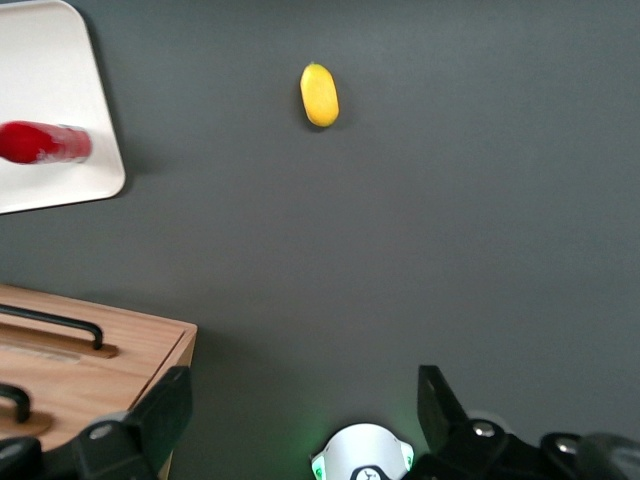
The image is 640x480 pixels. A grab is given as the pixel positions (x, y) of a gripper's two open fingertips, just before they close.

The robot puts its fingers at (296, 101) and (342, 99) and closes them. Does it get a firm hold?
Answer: Yes

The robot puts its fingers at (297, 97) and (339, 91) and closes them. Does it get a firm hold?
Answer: Yes

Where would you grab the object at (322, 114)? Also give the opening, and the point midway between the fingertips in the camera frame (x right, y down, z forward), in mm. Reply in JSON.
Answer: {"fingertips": [[295, 100], [341, 92]], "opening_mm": 68, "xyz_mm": [-8, -207, 553]}

